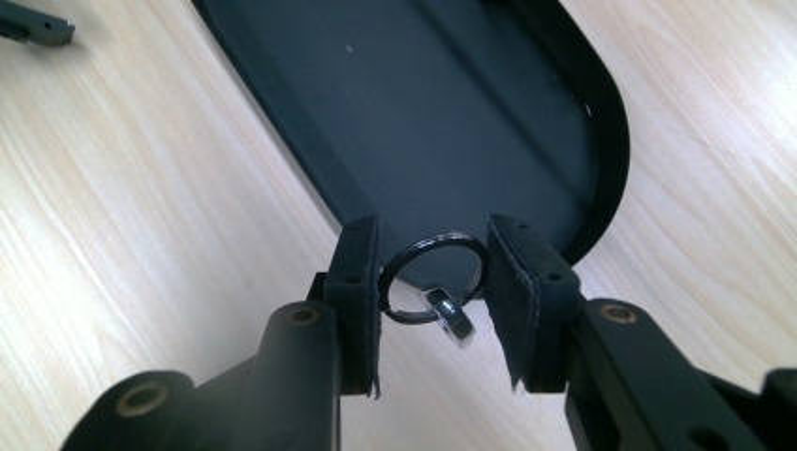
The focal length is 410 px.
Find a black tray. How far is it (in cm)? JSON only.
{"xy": [440, 104], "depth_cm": 23.2}
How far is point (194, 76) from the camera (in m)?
0.231
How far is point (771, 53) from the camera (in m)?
0.240
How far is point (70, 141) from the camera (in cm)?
22.6
